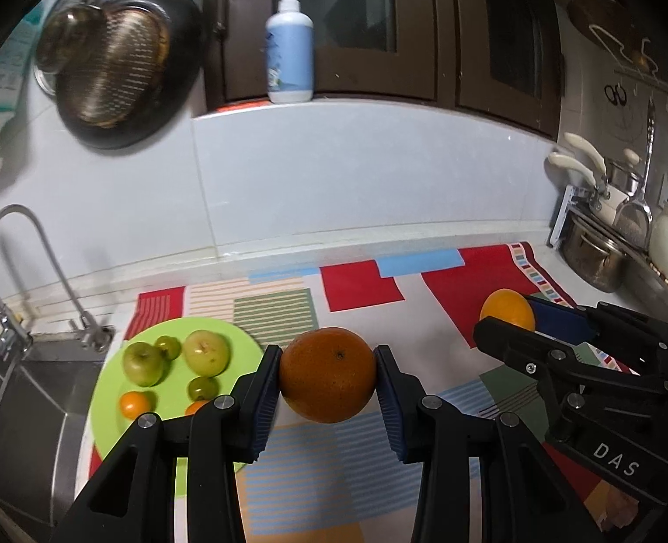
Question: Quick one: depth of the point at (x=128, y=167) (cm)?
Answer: 26.1

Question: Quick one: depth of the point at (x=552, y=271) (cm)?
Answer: 42.1

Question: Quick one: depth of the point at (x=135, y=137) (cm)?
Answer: 23.3

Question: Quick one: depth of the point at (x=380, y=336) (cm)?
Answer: 30.8

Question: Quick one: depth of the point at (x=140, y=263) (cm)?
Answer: 34.3

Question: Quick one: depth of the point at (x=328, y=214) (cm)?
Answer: 38.0

